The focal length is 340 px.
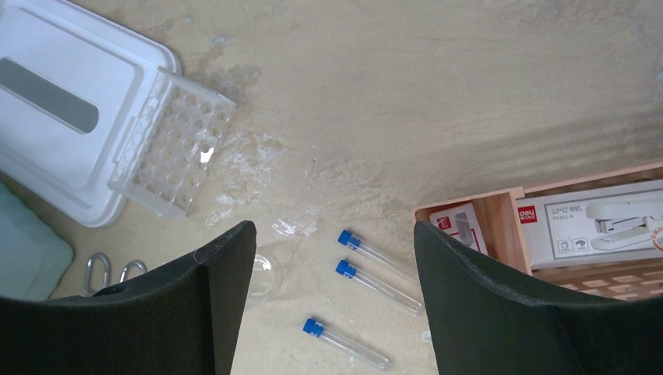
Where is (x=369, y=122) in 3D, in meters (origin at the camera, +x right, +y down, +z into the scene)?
(0.030, -0.067, 0.321)

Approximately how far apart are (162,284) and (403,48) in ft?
0.99

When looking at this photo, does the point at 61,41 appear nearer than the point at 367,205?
No

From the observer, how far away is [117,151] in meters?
0.36

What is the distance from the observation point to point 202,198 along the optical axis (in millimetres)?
354

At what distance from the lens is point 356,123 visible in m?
0.32

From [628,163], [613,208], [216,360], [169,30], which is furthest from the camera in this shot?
[169,30]

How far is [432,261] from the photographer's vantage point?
0.12 metres

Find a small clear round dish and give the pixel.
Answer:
(261, 273)

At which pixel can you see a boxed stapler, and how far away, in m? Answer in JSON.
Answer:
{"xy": [595, 223], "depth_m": 0.240}

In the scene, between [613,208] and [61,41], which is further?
[61,41]

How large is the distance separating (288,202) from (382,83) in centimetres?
14.5

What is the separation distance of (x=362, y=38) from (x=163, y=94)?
8.50 inches

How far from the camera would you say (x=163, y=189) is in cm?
36.3

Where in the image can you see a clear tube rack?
[172, 144]

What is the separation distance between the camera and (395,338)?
30.7 cm

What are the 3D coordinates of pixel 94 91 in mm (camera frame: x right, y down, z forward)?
(-271, -114, 373)

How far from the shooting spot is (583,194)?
0.795 feet

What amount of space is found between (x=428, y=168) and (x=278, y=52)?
0.19 m

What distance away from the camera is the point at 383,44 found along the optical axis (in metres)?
0.32
